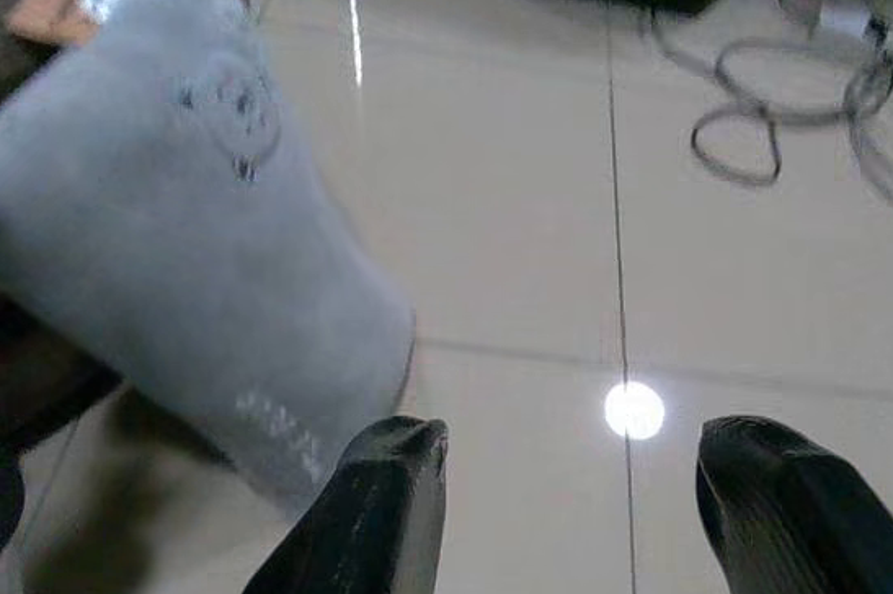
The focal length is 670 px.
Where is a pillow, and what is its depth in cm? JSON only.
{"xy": [186, 292], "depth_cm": 44.4}
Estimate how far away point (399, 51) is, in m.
1.011
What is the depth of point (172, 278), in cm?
43.5
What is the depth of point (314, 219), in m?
0.530
